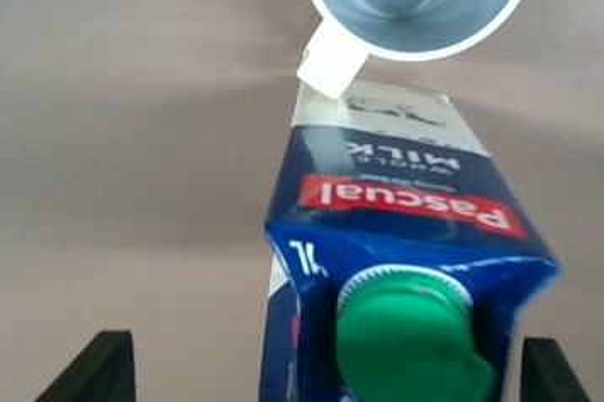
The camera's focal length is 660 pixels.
Q: How far the fingers are from the milk?
A) 5.0 inches B) 1.1 inches C) 10.6 inches D) 2.3 inches
A: B)
